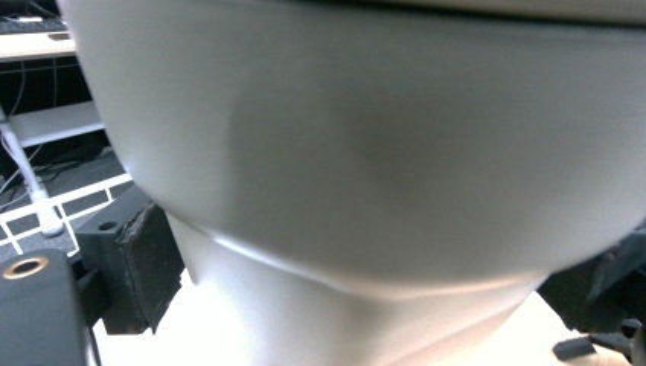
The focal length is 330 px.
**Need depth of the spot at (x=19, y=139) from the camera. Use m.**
1.458 meters.

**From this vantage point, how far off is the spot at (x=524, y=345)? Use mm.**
406 millimeters.

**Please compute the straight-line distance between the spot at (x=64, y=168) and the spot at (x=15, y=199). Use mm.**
309 millimeters.

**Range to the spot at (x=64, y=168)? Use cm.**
179.6 centimeters.

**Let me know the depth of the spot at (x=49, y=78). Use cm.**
162.8 centimeters.

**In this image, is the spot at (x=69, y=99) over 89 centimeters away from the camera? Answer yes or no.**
Yes.

